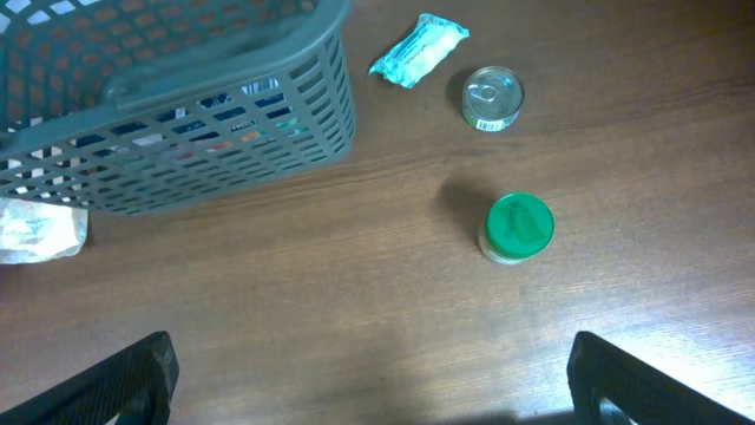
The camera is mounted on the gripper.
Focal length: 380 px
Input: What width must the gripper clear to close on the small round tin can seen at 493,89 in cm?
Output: Probably around 7.3 cm.
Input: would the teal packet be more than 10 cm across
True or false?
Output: false
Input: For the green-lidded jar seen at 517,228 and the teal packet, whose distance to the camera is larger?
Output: That would be the teal packet.
